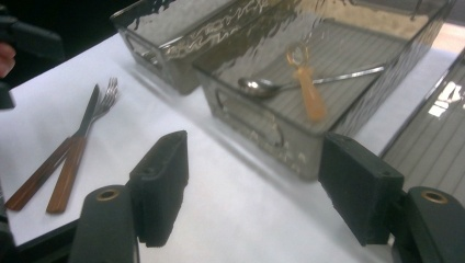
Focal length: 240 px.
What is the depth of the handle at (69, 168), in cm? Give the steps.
Real size ≈ 9.4 cm
Edges: (54, 213), (80, 137)
Size in the image = sqrt((80 - 54)^2 + (213 - 137)^2) = 80 px
Distance = focal length * real size / size in the image = 240 * 9.4 / 80 = 28.2 cm
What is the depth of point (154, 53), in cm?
29.3
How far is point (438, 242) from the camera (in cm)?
4.9
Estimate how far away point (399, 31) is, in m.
0.32
